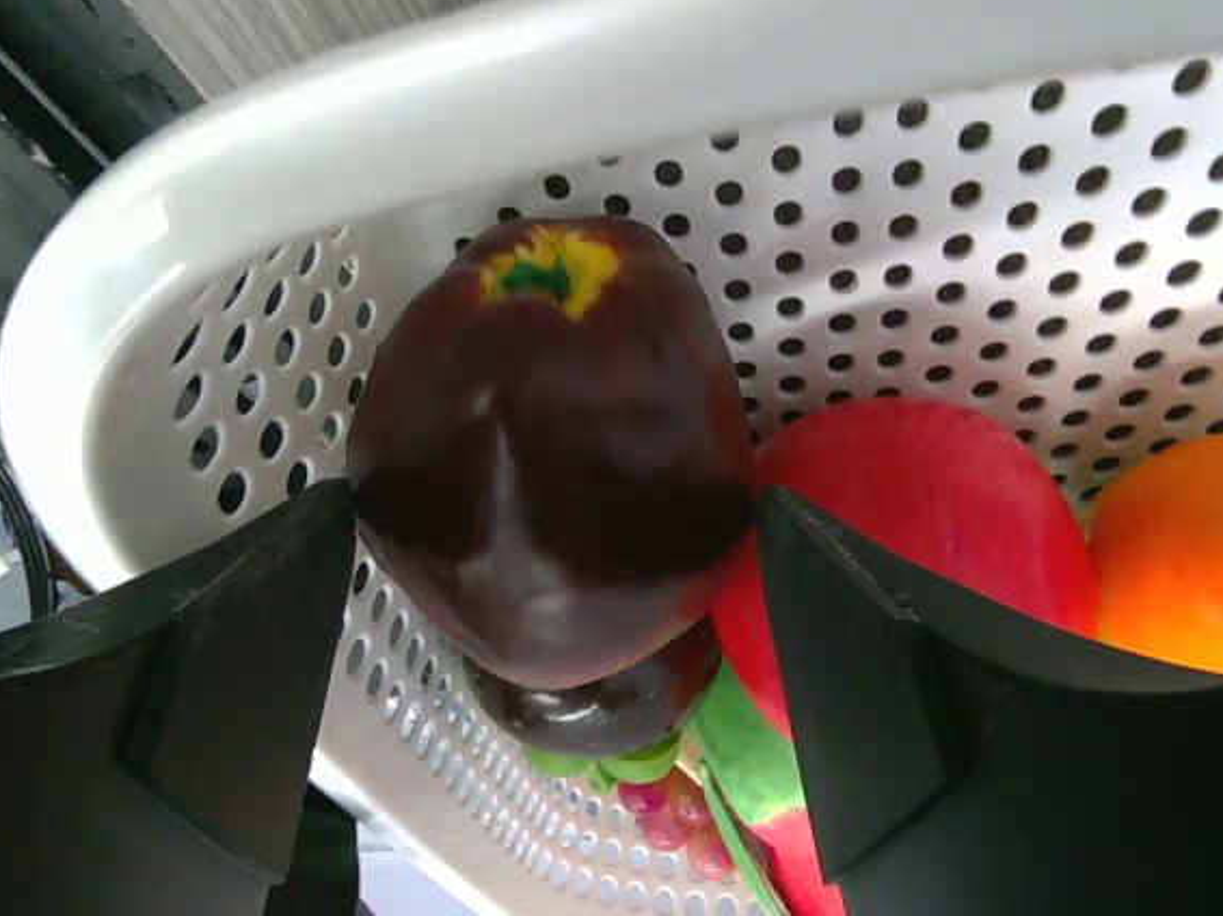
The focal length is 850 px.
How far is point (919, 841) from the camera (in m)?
0.080
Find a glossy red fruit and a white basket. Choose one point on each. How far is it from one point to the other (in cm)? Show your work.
Glossy red fruit: at (549, 452), depth ≈ 12.8 cm
White basket: at (1029, 247), depth ≈ 16.1 cm
Difference across the image ≈ 9.8 cm
Depth difference = 16.1 − 12.8 = 3.3 cm
Straight-line distance = √(difference across the image² + depth difference²) = √(9.8² + 3.3²) = 10.3 cm
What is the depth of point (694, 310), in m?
0.148
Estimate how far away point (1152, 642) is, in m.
0.160
